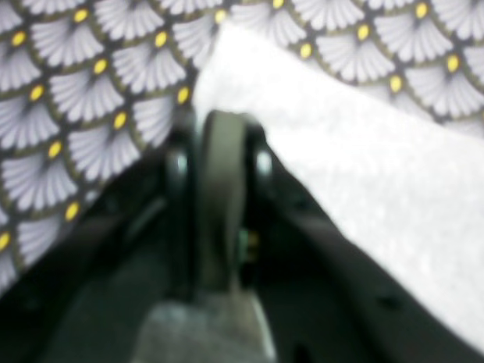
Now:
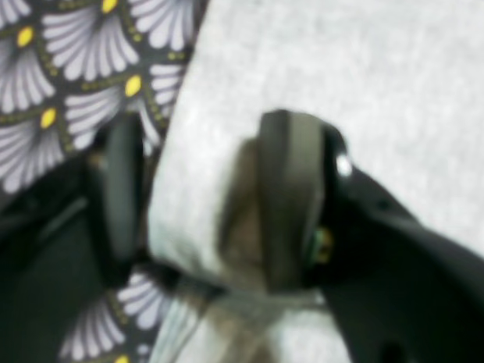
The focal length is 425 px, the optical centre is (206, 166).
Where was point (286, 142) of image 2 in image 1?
moved
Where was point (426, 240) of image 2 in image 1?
on the gripper
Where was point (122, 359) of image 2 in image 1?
out of view
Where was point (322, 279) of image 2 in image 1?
on the gripper
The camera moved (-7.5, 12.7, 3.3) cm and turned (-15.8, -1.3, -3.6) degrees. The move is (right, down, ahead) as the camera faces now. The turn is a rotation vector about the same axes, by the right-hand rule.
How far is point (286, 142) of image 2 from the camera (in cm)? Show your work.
Same point in image 1: it moved, so can't triangulate
Depth by eye ≈ 9.2 cm
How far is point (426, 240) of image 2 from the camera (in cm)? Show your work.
Same point in image 1: it moves with the camera, so can't triangulate
Depth by eye ≈ 7.0 cm
